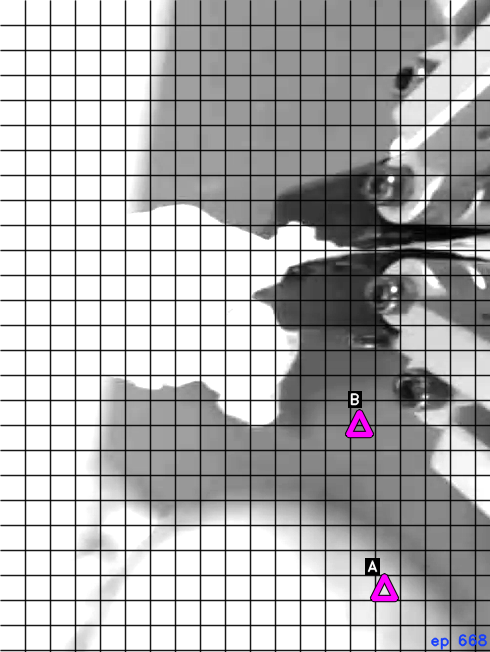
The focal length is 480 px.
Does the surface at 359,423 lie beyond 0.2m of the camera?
No
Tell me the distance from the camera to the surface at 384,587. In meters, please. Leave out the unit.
0.117
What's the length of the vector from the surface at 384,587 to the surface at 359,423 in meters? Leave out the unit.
0.040
